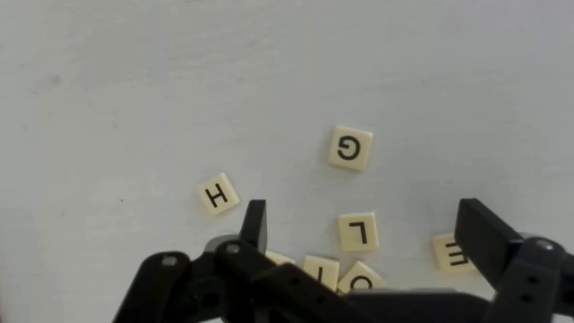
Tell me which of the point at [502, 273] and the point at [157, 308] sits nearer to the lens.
Looks like the point at [157, 308].
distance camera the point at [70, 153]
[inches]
About 8.5 inches from the camera.
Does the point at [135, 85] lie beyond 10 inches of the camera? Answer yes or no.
no
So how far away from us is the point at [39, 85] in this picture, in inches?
Around 8.5 inches.
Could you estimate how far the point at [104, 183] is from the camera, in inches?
Maybe 8.4 inches.
